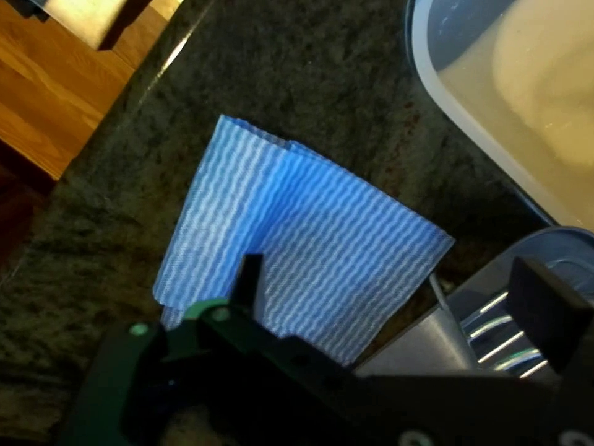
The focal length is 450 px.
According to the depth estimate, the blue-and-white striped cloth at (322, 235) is 31.5 centimetres from the camera.
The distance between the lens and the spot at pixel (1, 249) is 108.7 centimetres.
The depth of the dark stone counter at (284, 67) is 28.0 centimetres.
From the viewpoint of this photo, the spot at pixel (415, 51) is 27.7 centimetres away.
